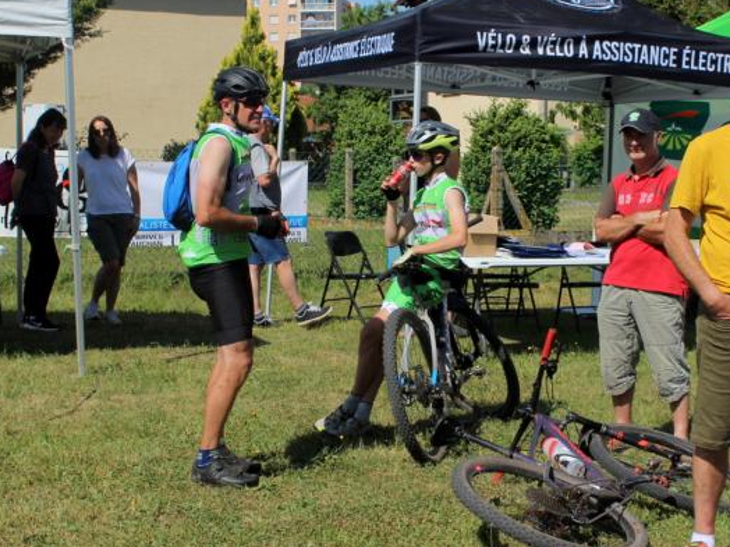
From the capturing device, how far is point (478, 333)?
6026 millimetres

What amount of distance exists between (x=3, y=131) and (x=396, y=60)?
30610 millimetres

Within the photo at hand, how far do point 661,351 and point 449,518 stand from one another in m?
1.44

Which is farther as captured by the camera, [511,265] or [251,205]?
[511,265]

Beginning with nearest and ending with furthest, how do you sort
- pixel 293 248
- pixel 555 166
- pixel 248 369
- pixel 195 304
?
pixel 248 369 → pixel 195 304 → pixel 293 248 → pixel 555 166

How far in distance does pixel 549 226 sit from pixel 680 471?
16525 mm

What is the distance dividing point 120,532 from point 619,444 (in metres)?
2.20

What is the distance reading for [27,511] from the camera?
4.61 m

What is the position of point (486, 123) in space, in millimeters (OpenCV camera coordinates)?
(2631, -3246, 23399)

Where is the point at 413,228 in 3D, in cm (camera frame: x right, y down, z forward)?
(25, -23, 572)

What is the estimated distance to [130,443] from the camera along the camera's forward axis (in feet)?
18.5

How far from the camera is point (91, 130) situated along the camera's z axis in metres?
9.32

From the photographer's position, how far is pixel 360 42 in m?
8.35

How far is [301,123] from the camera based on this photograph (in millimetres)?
38839

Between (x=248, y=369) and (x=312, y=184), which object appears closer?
(x=248, y=369)

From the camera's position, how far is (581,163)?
1303 inches

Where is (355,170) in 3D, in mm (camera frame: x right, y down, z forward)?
(-211, -2442, 25817)

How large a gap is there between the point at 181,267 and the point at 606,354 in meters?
7.32

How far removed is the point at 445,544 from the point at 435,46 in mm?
4164

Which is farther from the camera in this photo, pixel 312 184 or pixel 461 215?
pixel 312 184

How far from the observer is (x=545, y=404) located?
656cm

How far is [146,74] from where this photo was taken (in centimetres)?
3933

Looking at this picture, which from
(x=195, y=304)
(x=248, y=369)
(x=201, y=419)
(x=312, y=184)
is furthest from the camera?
(x=312, y=184)
